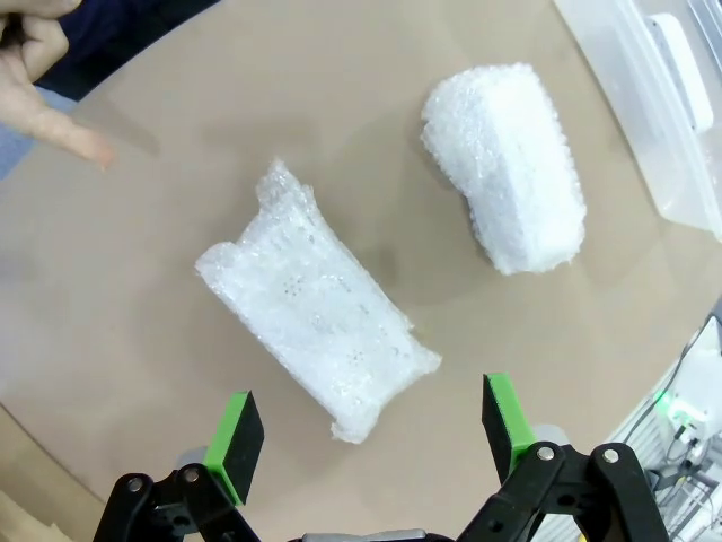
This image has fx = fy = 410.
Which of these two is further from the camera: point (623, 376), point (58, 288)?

Point (623, 376) lies farther out.

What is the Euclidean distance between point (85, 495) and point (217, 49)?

Estimated: 0.400m.

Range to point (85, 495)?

It's roughly 0.275m from the lens.

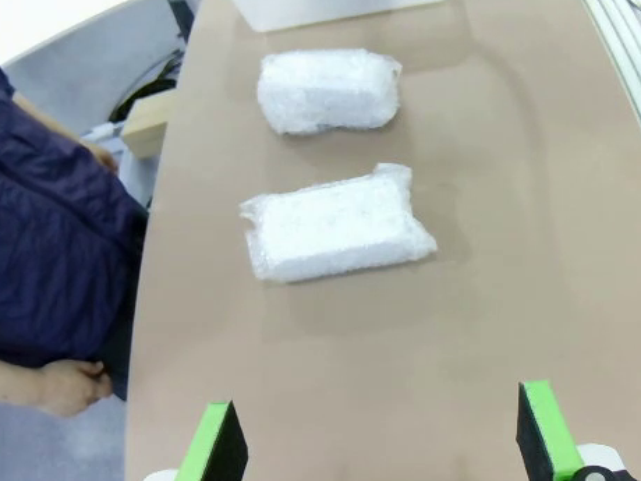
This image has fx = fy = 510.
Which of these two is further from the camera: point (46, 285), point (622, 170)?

Point (46, 285) lies farther out.

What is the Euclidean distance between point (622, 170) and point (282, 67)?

Estimated: 0.392m.

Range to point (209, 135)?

It's roughly 0.642m from the lens.

